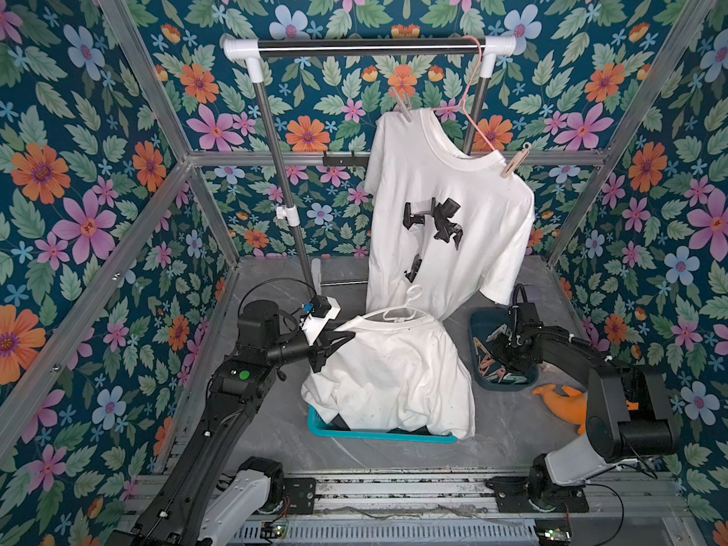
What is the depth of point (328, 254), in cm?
124.4
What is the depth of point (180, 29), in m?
0.725
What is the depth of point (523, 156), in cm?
59.0
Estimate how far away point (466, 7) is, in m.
0.695
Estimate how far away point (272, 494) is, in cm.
65.7
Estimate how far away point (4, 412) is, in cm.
48.9
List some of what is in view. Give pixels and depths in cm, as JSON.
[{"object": "plain white t-shirt", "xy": [399, 368], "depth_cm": 75.5}, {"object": "white printed t-shirt", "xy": [448, 221], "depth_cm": 76.8}, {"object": "beige right clothespin", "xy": [518, 160], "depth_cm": 59.1}, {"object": "white steel clothes rack", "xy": [255, 52], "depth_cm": 52.6}, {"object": "aluminium base rail", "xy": [399, 507], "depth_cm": 74.1}, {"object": "teal laundry basket", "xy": [336, 430], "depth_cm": 80.7}]
